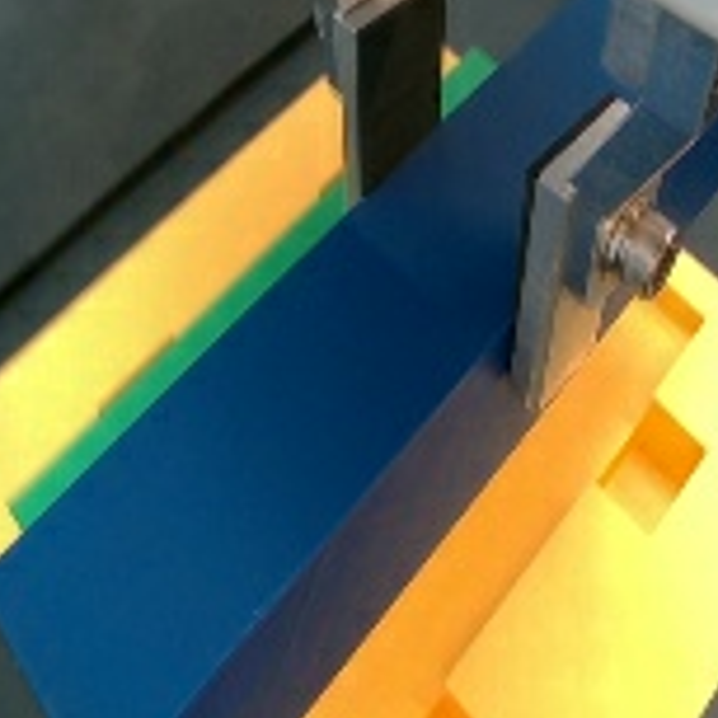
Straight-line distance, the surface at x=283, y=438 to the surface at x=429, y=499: 33 mm.
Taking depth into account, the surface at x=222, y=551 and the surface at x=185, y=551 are 6 mm apart.
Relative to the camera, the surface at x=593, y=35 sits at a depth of 180 mm.
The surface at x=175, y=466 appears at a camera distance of 131 mm.
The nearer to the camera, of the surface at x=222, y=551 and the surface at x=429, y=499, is the surface at x=222, y=551.
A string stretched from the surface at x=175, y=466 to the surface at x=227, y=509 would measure 12 mm.
